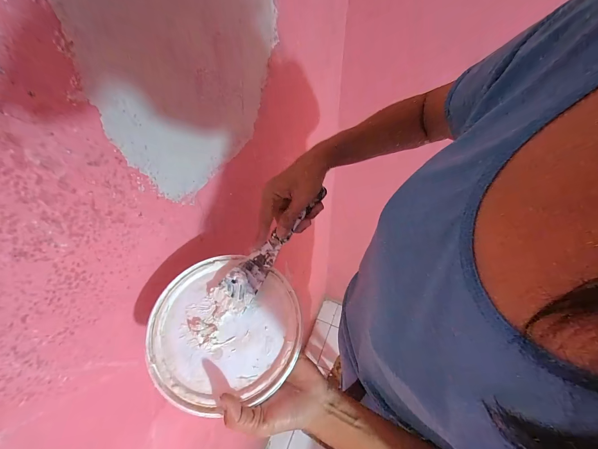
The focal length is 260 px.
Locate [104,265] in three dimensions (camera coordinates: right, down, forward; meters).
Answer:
(-0.223, 0.048, 0.299)

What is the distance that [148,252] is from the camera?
0.35 meters

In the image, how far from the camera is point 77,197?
25.2 cm

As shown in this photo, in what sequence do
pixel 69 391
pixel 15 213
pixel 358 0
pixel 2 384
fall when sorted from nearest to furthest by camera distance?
1. pixel 15 213
2. pixel 2 384
3. pixel 69 391
4. pixel 358 0

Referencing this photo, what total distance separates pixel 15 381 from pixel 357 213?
150.4 centimetres

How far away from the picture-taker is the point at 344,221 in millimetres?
1654

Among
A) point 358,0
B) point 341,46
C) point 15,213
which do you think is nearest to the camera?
point 15,213

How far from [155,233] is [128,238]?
0.04 metres

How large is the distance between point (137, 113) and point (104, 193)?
9.1 centimetres

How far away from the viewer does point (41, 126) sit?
0.21 meters

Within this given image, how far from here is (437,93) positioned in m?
0.40

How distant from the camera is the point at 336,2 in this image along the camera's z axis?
0.64 metres

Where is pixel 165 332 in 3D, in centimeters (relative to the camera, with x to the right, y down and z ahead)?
(-15.6, 12.6, 30.6)

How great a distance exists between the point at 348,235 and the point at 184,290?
150.0 centimetres

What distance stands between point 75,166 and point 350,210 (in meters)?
1.44

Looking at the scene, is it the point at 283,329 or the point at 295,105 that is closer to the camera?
the point at 283,329

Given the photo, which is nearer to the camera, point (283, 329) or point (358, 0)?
point (283, 329)

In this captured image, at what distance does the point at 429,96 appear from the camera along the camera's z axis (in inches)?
15.69

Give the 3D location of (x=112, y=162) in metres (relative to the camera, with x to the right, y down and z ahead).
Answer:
(-0.195, -0.065, 0.273)

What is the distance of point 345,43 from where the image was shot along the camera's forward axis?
2.530 feet

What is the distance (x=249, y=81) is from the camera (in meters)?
0.62

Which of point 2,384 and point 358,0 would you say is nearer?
point 2,384

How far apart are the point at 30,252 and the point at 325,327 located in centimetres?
208.8
